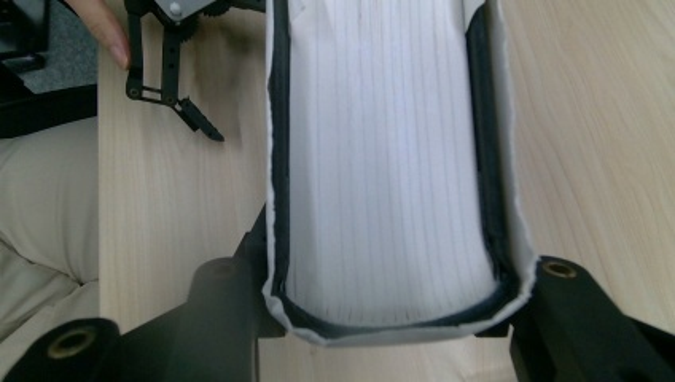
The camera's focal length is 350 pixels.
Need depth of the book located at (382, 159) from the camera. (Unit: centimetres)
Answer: 7.6 centimetres
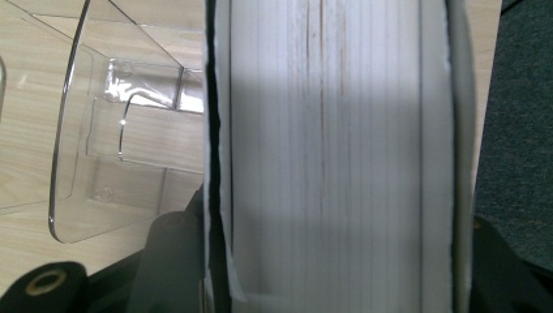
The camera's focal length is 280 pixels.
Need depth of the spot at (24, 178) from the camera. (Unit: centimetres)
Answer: 28.3 centimetres
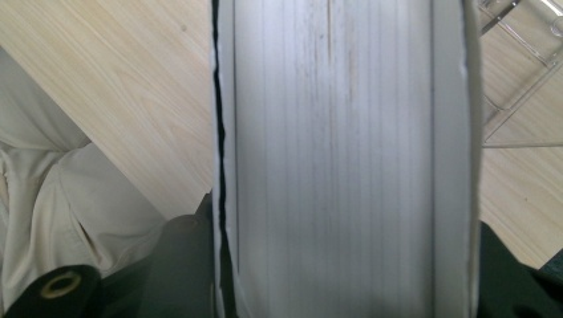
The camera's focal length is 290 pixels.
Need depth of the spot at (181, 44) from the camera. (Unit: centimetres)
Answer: 29.0 centimetres
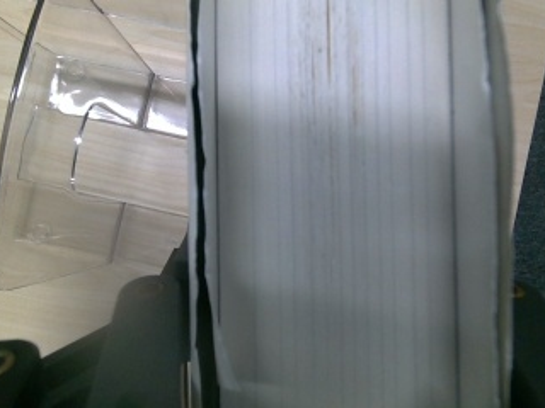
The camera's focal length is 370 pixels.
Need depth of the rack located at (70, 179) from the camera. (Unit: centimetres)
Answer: 27.3 centimetres
